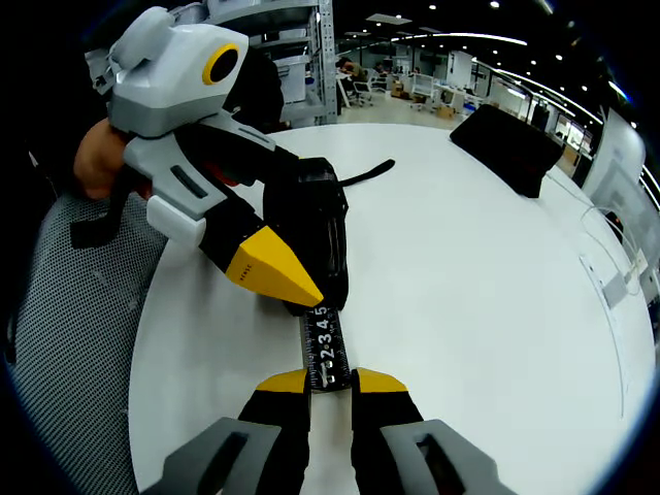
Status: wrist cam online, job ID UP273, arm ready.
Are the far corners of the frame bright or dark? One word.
Dark
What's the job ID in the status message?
The job ID is UP273.
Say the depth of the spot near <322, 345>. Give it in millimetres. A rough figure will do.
114
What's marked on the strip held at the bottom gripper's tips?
It has white numbers and tick marks on a black background.
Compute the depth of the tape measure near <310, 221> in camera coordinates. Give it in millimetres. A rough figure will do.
105
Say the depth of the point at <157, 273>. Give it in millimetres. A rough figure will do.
188
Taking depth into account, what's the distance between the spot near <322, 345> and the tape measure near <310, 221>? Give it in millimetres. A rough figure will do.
67
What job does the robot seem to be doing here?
It seems to be pulling the blade out of a tape measure while a second gripper holds the case.
